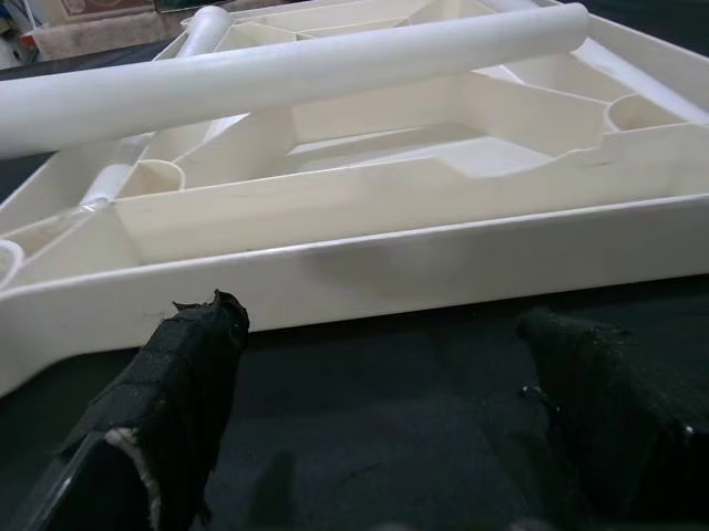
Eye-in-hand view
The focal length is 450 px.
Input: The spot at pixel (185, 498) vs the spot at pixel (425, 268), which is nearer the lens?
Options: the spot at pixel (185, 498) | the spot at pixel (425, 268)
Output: the spot at pixel (185, 498)
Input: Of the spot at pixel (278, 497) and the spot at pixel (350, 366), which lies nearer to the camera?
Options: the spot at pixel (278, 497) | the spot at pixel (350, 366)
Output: the spot at pixel (278, 497)
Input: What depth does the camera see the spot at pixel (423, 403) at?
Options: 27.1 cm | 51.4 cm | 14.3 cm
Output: 14.3 cm
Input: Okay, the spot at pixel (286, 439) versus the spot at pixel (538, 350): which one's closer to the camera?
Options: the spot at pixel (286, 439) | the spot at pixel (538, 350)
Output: the spot at pixel (538, 350)
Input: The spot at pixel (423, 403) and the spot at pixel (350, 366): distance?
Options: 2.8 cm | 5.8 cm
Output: 2.8 cm
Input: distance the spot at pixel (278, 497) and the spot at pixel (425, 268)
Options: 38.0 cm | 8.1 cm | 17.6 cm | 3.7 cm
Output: 8.1 cm
